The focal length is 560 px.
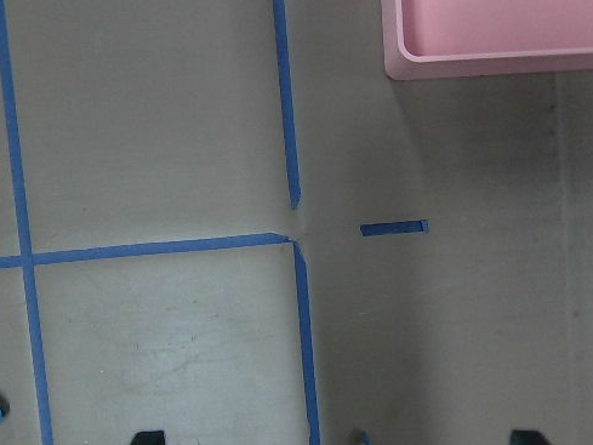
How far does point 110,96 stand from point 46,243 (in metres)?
0.141

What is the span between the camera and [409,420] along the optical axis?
507 mm

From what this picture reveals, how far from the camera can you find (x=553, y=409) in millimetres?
509

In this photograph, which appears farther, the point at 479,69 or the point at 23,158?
the point at 23,158

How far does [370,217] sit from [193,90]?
0.628ft

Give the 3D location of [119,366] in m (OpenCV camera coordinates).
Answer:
(-0.159, 0.130, 0.503)

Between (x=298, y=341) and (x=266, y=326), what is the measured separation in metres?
0.032

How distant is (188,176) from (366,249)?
17.1 cm

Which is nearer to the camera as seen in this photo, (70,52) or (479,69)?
(479,69)

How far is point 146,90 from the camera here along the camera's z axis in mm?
494

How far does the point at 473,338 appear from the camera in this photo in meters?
0.506

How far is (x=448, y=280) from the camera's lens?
19.82 inches

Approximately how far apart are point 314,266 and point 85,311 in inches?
8.20

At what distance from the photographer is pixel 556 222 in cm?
50.3

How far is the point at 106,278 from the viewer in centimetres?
49.9

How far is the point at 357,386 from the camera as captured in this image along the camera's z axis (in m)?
0.506

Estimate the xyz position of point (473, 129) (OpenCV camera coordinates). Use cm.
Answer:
(15.6, -8.2, 49.9)

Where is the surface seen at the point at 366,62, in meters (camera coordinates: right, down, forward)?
(0.061, -0.140, 0.495)

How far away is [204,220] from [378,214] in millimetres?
155

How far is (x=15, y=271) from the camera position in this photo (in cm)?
49.8

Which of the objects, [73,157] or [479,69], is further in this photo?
[73,157]
